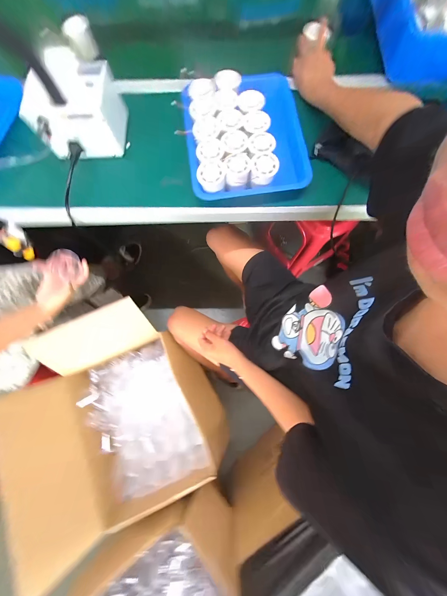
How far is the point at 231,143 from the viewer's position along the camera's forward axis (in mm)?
436

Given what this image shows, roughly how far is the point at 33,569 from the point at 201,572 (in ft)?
1.426

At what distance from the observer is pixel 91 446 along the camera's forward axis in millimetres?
707

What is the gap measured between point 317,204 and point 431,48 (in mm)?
501

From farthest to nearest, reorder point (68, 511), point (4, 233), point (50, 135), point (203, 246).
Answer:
point (203, 246), point (68, 511), point (50, 135), point (4, 233)

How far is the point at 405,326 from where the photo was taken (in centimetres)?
20.8

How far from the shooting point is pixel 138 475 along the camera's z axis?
2.333ft

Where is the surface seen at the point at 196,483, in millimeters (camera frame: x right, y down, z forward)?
(-82, 561, 616)

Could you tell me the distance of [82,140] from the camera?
45.8 cm

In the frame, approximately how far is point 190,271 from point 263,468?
99.4 centimetres

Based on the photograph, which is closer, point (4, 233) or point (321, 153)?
point (4, 233)

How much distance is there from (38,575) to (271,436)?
772mm

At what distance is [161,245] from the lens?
1.089 meters

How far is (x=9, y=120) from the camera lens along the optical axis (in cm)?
51.5

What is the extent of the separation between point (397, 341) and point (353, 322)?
4.06 inches

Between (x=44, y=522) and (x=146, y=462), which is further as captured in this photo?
(x=146, y=462)

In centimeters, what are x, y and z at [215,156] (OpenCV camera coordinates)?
(-1.6, -29.2, 42.0)

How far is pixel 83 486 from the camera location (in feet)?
2.061

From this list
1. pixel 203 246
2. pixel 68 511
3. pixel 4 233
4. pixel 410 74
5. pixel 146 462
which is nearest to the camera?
pixel 4 233

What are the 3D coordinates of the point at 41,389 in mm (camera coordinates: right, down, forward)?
(-602, 303, 671)

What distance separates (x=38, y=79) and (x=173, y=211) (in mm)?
306

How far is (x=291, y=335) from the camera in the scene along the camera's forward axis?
1.499 feet

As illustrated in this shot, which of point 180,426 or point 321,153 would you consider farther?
point 180,426
